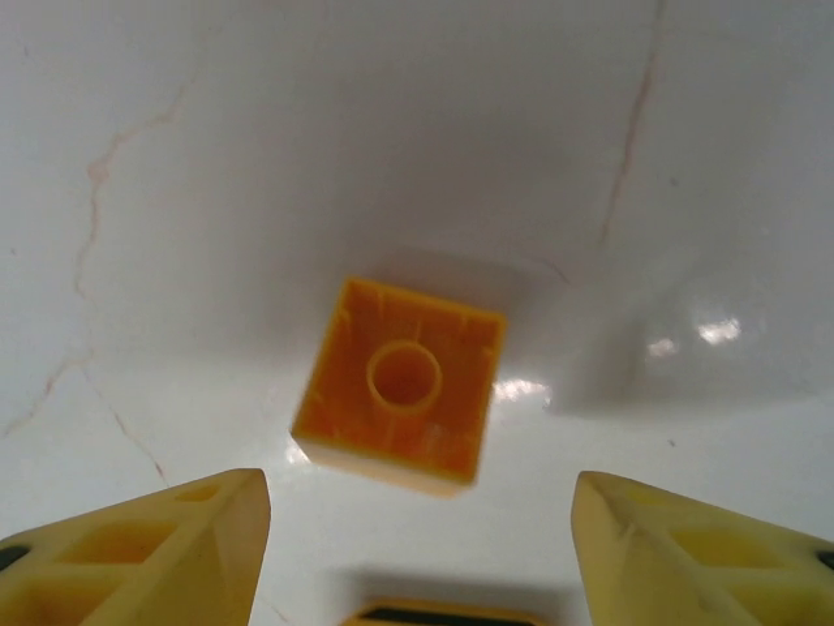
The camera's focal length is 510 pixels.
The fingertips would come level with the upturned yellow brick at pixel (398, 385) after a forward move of 0.3 inches.
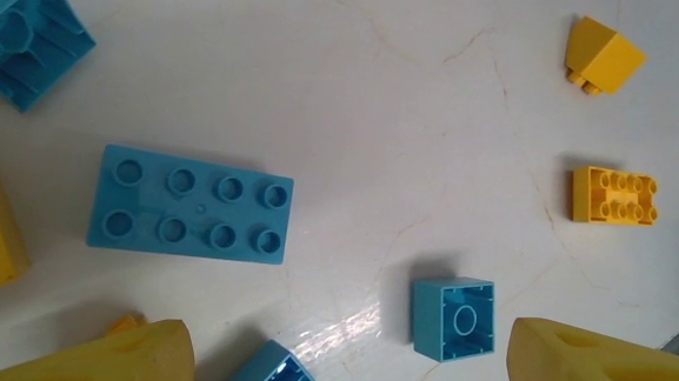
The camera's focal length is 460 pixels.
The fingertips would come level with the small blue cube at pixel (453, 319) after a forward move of 3.3 inches.
